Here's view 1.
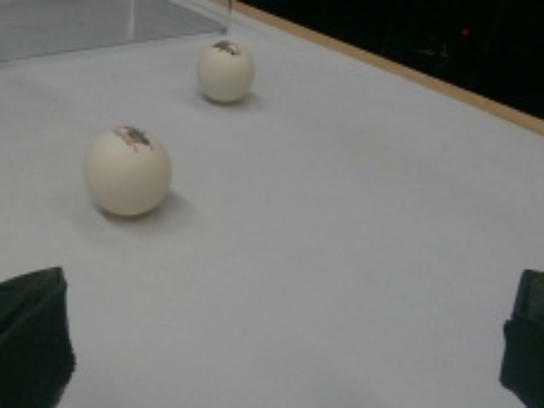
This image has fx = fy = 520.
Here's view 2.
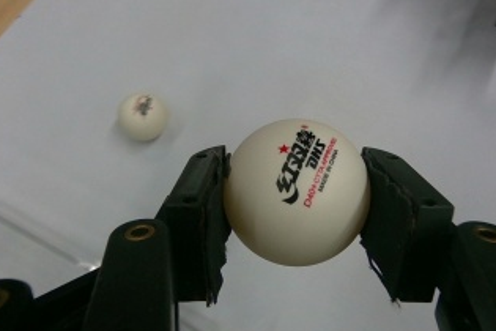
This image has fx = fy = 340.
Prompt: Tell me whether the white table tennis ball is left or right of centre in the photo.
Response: left

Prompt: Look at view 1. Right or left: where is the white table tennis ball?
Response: left

